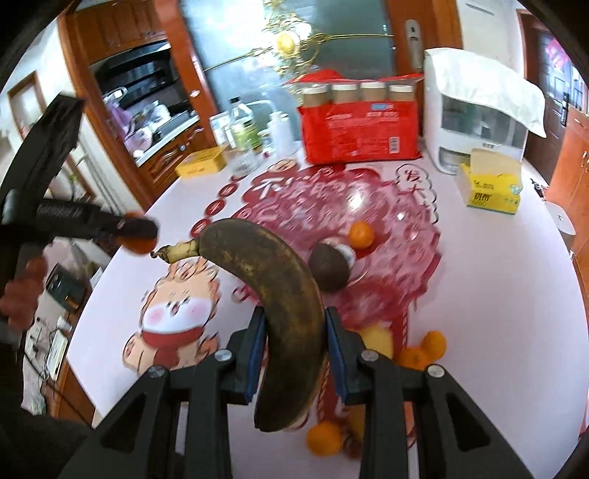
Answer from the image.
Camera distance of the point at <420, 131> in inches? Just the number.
18.8

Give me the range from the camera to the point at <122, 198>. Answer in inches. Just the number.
47.2

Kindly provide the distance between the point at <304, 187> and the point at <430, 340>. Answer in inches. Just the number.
12.8

